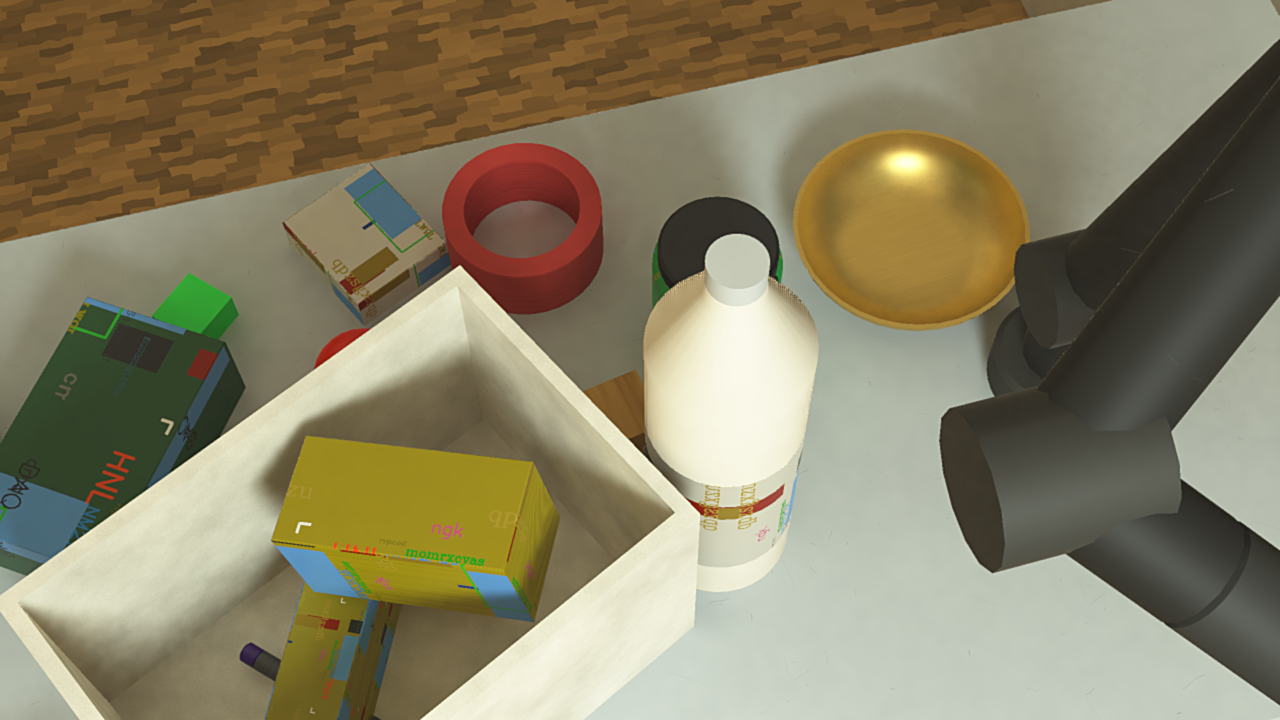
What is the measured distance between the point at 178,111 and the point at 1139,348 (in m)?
1.856

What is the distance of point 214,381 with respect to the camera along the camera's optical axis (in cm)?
107.5

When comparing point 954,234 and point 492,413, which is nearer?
point 492,413

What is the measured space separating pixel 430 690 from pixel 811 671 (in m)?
0.226

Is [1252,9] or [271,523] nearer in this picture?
[271,523]

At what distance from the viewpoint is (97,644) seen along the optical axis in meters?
0.966

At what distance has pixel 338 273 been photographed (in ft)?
3.721

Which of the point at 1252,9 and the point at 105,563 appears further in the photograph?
the point at 1252,9

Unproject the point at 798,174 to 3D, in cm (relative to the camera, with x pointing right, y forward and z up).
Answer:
(10.9, 120.3, 12.8)

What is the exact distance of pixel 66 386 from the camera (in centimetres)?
105.8

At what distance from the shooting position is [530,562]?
36.15 inches

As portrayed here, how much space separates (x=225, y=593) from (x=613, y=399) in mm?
259

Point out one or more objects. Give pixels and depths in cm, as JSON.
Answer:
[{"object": "box", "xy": [418, 527], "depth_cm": 89.6}, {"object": "bottle", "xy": [731, 406], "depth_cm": 84.8}]

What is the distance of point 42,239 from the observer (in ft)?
3.879

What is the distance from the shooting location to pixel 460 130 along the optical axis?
2257 mm

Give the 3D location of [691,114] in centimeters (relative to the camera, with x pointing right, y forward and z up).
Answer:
(3.6, 122.8, 17.3)

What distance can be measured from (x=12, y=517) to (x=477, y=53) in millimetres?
1400

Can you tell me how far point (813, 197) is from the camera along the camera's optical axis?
116.4 centimetres
